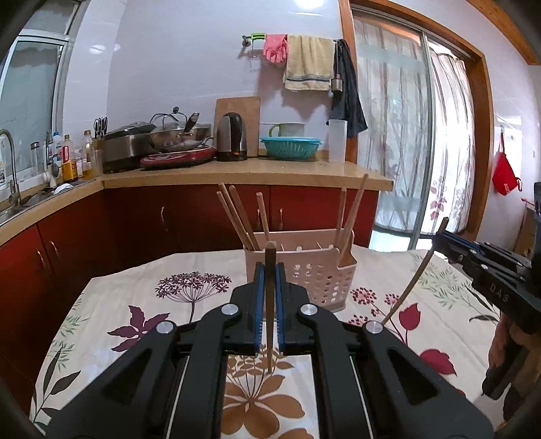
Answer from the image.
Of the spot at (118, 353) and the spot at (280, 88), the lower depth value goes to the spot at (118, 353).
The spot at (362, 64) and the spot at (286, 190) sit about 123 centimeters from each other.
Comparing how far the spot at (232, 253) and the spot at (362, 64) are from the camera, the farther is the spot at (362, 64).
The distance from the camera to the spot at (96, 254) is 63 centimeters.
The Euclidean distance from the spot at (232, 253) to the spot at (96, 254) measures 62 centimeters.
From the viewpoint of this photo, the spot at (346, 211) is 66 centimeters away.
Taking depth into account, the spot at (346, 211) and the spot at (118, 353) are 71 centimeters apart.
